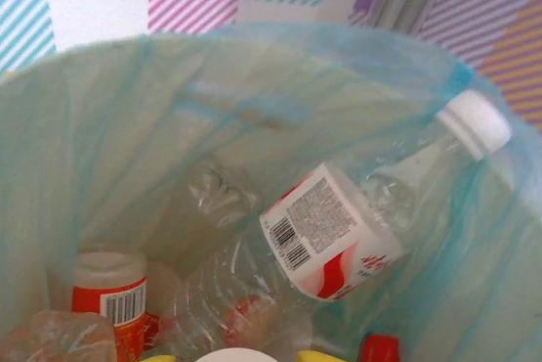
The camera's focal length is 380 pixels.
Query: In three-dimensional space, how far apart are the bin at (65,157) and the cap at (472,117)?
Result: 192 millimeters.
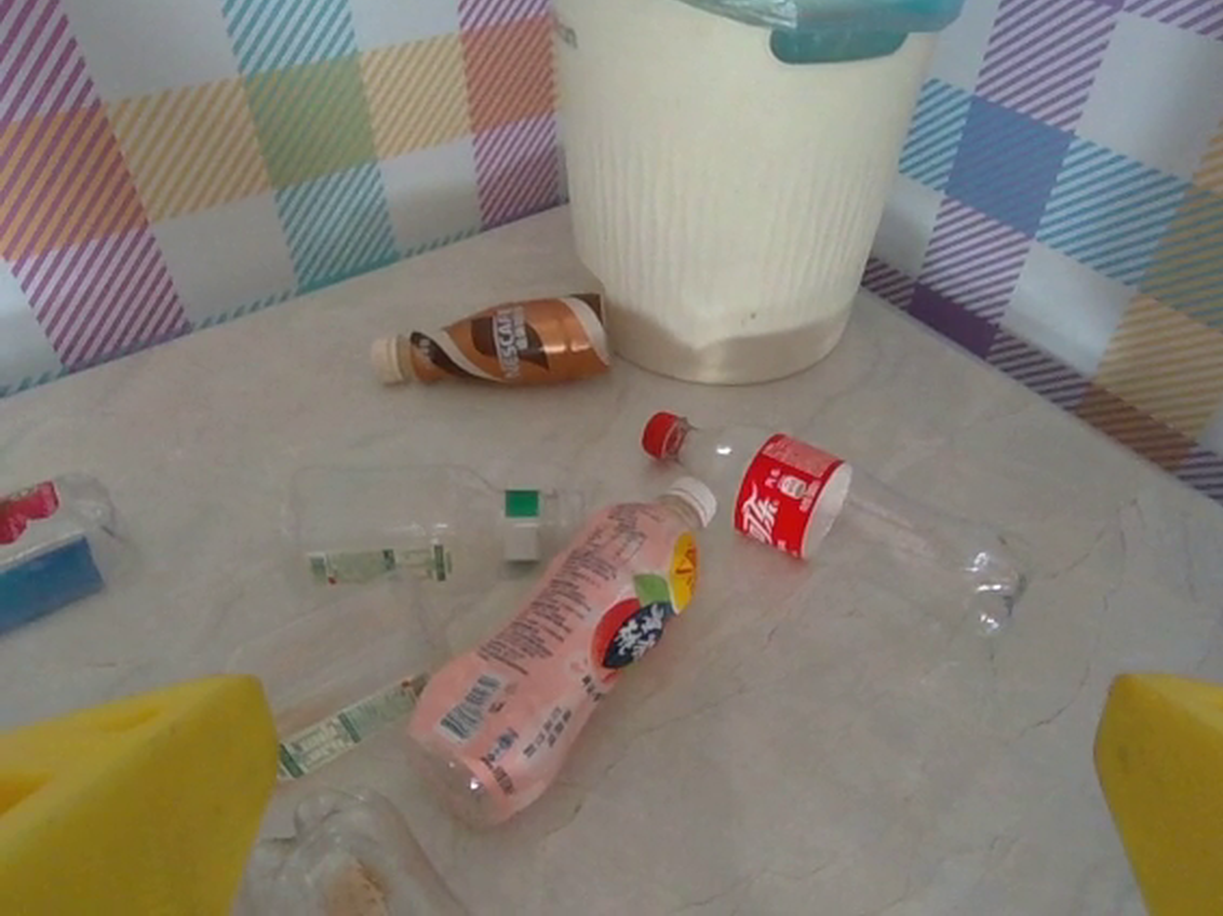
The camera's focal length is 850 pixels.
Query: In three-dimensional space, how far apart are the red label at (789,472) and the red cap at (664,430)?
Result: 94 millimeters.
